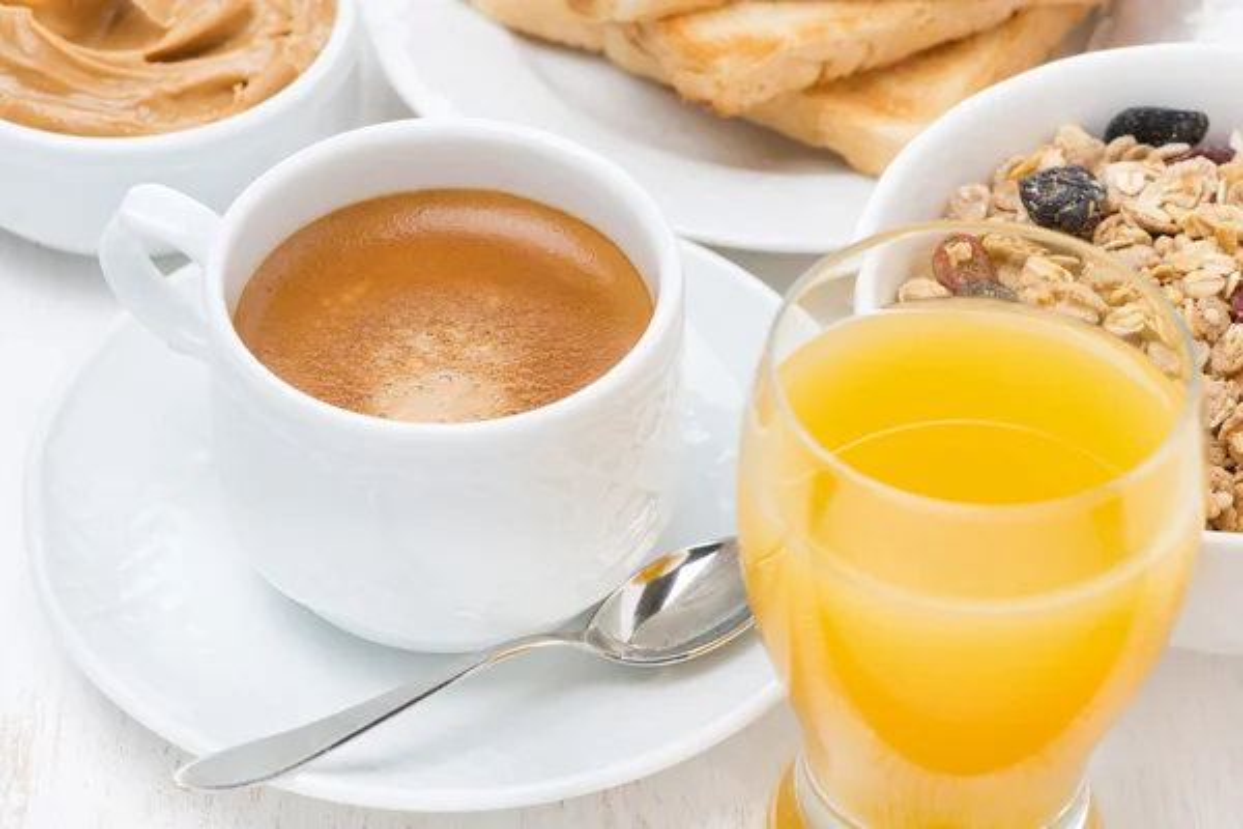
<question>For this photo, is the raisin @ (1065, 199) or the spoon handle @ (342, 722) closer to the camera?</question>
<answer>The spoon handle</answer>
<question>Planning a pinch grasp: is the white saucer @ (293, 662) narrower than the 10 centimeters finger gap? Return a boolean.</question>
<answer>False</answer>
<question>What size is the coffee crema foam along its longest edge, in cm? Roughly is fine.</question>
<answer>7 centimeters</answer>
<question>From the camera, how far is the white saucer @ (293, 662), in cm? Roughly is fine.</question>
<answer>47 centimeters</answer>
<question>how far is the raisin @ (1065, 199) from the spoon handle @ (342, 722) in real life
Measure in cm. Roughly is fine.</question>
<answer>18 centimeters</answer>
